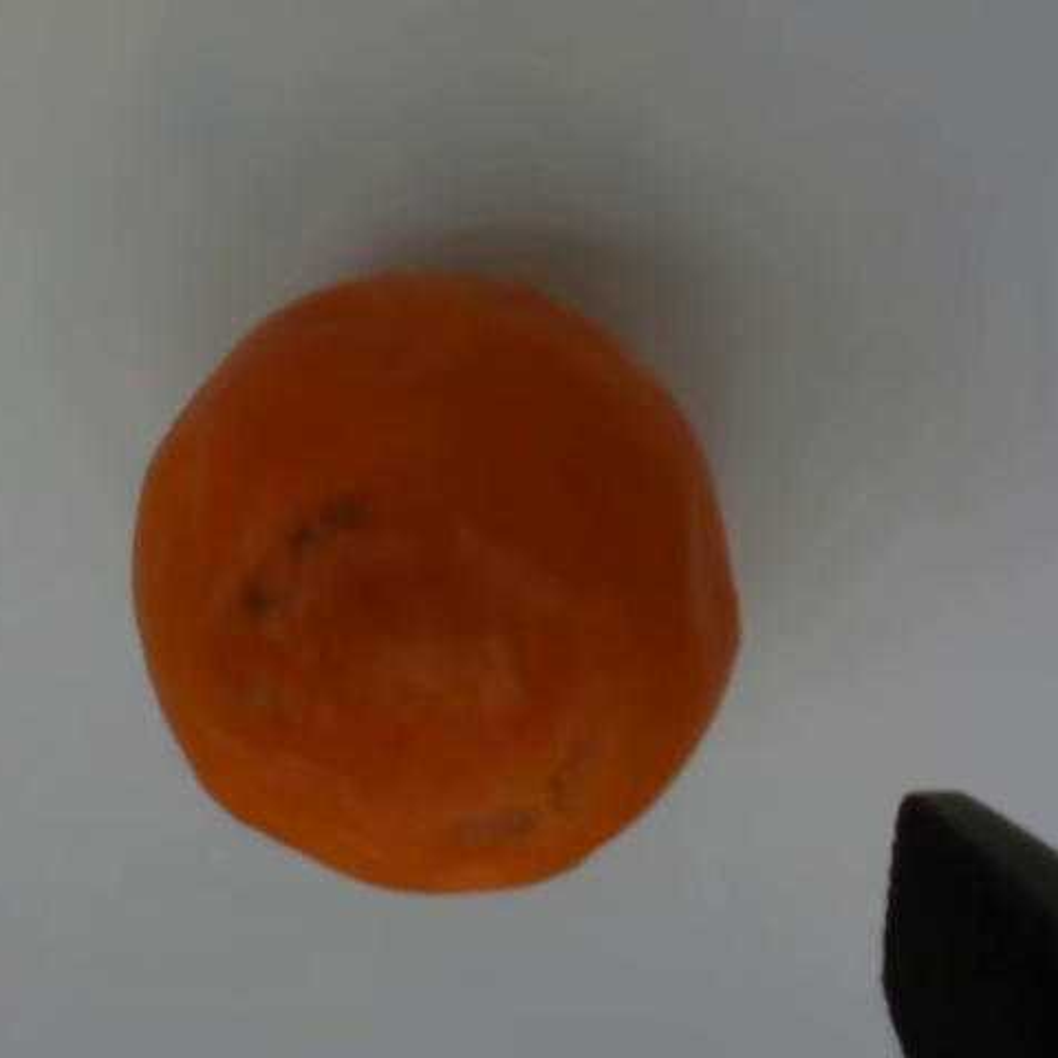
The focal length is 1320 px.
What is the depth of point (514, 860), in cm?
15.1
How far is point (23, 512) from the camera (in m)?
0.202
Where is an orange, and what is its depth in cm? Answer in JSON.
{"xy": [433, 578], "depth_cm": 13.6}
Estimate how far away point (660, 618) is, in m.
0.146
